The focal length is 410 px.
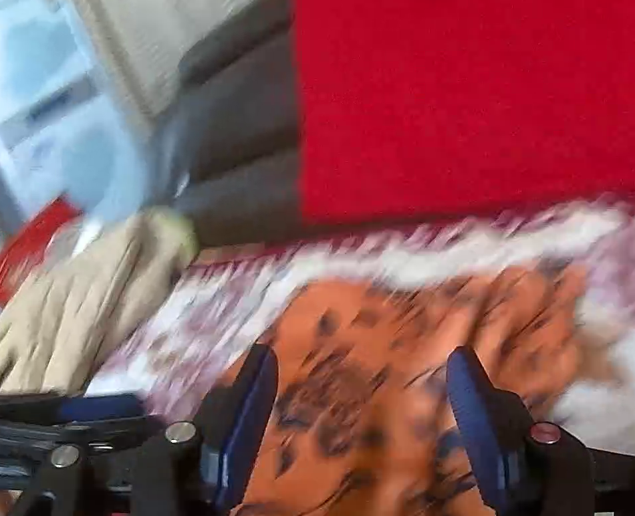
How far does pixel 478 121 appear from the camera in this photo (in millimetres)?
440

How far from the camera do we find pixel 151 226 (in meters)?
0.799

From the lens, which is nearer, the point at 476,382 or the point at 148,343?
the point at 476,382

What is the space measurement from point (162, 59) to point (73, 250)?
2.171 ft

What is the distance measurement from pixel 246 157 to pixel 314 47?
0.252 m

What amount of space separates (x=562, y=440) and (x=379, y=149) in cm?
49.3

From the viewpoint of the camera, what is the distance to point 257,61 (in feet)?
2.295

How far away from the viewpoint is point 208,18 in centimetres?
92.0

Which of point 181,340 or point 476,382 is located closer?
point 476,382

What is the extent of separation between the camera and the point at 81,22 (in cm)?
106.0

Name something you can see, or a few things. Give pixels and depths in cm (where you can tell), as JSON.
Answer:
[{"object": "beige quilted cloth", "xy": [83, 313], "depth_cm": 54.8}, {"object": "garment", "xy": [390, 440]}]

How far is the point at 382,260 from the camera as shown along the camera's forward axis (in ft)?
1.414

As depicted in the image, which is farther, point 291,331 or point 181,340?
point 181,340

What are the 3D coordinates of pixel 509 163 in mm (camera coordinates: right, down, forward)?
(216, -107, 419)

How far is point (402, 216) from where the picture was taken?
509 mm

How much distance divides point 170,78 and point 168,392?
100.8cm

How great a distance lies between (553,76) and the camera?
37.1cm

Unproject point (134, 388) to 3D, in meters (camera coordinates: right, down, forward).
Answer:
(-0.226, 0.159, 0.447)
